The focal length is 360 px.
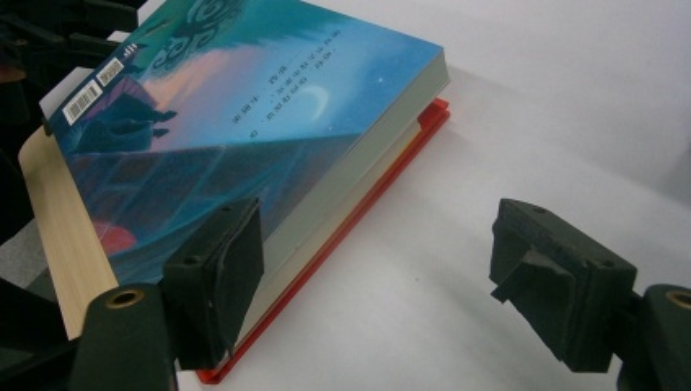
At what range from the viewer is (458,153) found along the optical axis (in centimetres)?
17.2

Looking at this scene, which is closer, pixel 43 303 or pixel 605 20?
pixel 605 20

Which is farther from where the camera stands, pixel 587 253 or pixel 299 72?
pixel 299 72

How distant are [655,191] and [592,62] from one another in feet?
0.23

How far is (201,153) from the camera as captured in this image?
175 millimetres

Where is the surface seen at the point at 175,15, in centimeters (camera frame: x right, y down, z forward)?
(-12.3, -13.1, 25.6)

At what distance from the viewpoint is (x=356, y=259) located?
0.547 feet

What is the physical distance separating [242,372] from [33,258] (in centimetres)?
165.4

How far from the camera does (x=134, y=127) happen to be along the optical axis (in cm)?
21.1

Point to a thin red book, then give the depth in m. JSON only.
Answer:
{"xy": [383, 184], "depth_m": 0.174}

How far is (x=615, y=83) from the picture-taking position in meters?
0.16

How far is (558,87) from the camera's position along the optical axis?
0.17m

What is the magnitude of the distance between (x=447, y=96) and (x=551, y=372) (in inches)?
5.28

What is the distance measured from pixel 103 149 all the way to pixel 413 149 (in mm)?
185

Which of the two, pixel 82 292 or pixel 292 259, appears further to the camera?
pixel 82 292

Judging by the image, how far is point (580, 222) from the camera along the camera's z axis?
0.14 meters

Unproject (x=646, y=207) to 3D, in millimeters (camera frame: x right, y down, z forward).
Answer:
(114, 5, 133)

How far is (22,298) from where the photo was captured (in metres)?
0.39
